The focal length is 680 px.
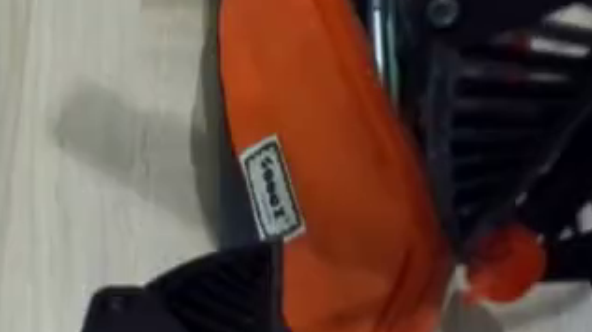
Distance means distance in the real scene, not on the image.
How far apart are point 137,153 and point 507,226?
159 millimetres

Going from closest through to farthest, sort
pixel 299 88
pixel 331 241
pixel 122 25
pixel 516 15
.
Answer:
pixel 516 15, pixel 299 88, pixel 331 241, pixel 122 25

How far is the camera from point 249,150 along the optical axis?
259mm

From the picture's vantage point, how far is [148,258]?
0.264 meters

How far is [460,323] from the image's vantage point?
284mm

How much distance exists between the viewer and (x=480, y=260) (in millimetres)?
157

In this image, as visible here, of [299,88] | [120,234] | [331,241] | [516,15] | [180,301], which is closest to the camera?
[180,301]

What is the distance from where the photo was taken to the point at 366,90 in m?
0.183

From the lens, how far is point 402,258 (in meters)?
0.194

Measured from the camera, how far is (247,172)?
0.261 meters

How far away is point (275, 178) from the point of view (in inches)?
8.10

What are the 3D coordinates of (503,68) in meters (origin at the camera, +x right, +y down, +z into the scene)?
(0.049, -0.023, 0.166)

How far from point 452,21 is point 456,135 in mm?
30

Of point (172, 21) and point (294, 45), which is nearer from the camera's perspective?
point (294, 45)

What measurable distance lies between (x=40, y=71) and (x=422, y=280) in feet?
0.594

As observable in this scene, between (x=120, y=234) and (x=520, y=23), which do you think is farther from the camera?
(x=120, y=234)

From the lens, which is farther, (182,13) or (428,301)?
(182,13)

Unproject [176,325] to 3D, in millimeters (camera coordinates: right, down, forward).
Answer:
(-21, 28, 119)

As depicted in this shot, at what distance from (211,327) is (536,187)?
0.313ft

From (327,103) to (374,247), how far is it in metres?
0.047

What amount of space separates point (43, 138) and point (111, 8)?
0.220ft

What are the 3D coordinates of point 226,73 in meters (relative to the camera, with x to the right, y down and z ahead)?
(-0.028, -0.037, 0.277)

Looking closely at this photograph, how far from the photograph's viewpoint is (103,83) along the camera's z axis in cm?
28.6
